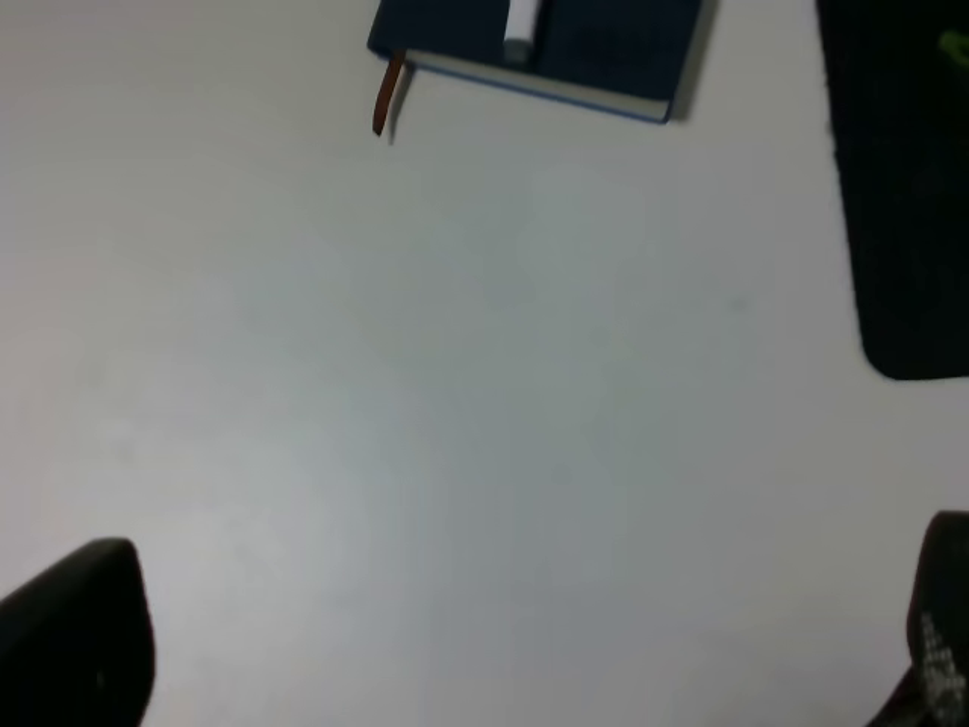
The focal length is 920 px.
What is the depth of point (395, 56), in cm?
46.0
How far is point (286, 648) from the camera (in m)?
0.410
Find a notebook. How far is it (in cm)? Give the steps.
Location: (606, 46)
Opposite edges: (388, 67), (686, 67)
Apparent span = 686 - 388 = 298 px
True span ≈ 14.5 cm
Depth = focal length · true span / apparent span = 920 · 14.5 / 298 = 44.8 cm
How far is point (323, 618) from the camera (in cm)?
41.1
